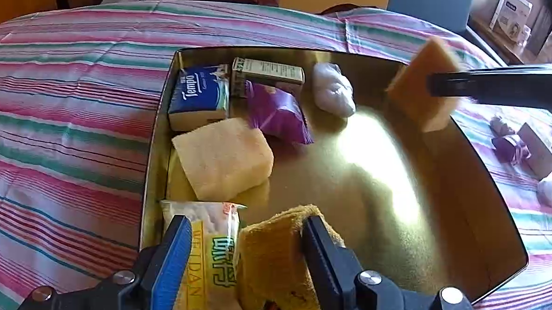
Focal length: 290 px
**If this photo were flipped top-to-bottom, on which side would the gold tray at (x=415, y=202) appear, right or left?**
right

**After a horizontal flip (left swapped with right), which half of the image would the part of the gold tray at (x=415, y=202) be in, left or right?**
left

